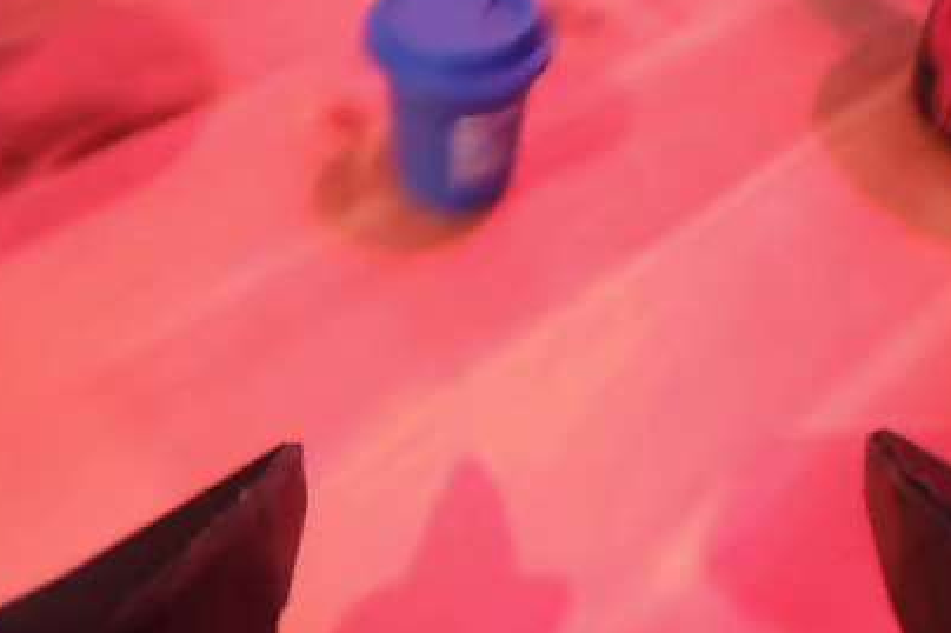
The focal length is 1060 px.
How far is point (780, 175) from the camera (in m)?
0.23
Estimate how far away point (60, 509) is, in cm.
16.6
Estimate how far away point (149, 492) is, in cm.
16.9
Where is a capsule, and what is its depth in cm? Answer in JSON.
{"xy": [455, 90], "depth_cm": 18.7}
